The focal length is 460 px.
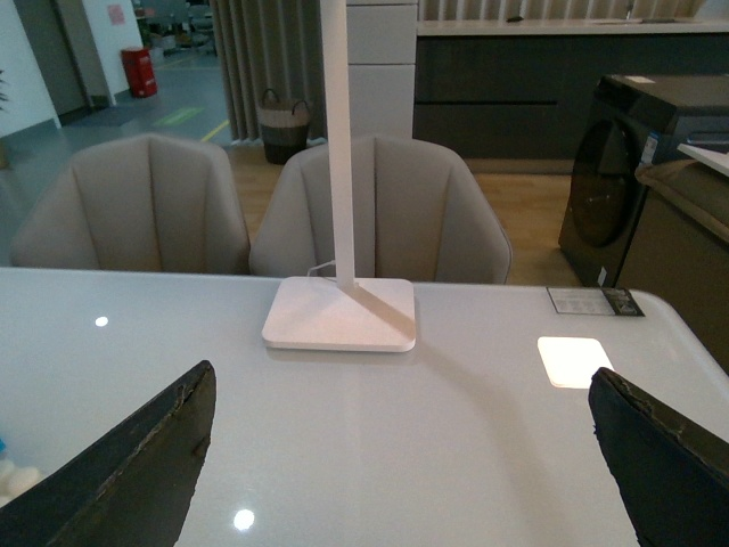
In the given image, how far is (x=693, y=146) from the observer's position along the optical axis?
1.473 metres

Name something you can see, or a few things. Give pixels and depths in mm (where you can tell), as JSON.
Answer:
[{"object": "white desk lamp", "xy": [342, 313], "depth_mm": 683}, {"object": "curtains", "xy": [256, 46]}, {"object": "woven basket", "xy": [279, 120]}, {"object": "dark front-loading washer-type appliance", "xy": [621, 171]}]

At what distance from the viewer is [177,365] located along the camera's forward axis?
62.1 cm

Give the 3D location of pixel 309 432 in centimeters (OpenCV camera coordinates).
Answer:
(-6.5, 17.9, 52.7)

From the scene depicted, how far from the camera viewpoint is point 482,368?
613 millimetres

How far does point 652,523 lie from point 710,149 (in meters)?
1.830

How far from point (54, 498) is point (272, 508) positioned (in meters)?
0.439

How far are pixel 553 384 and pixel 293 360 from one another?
0.348 m

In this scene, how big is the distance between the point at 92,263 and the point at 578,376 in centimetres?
96.1

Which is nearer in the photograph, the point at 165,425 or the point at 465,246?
the point at 165,425

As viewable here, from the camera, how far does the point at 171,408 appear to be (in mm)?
81

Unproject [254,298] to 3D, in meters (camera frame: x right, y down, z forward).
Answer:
(-0.184, 0.032, 0.758)

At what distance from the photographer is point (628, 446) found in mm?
86

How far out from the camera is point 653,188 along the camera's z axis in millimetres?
1530

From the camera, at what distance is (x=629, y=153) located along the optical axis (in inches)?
67.03

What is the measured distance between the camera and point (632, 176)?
1.678m

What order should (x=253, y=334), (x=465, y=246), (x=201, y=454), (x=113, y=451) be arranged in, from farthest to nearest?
(x=465, y=246)
(x=253, y=334)
(x=201, y=454)
(x=113, y=451)

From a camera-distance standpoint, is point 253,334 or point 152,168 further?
point 152,168
